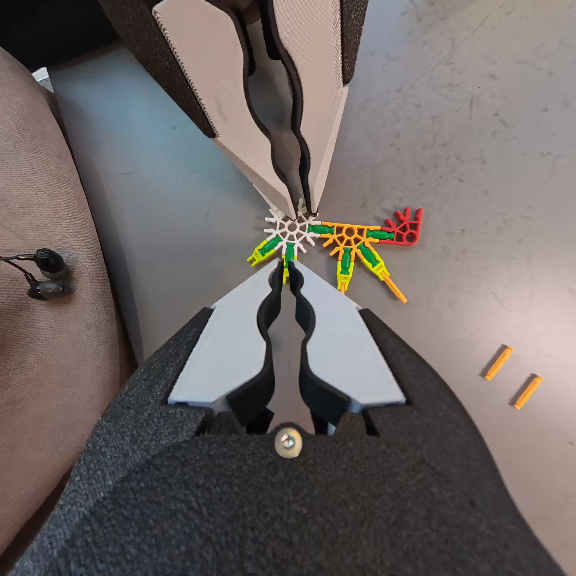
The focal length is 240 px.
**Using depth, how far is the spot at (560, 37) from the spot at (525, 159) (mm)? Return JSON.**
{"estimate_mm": 69}

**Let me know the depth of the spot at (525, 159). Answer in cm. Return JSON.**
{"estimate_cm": 14.8}

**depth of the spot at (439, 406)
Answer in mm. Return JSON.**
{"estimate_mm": 63}

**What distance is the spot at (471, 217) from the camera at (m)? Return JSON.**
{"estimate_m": 0.154}

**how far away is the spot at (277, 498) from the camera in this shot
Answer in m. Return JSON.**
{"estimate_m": 0.044}

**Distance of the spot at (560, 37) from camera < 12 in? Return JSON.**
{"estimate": true}

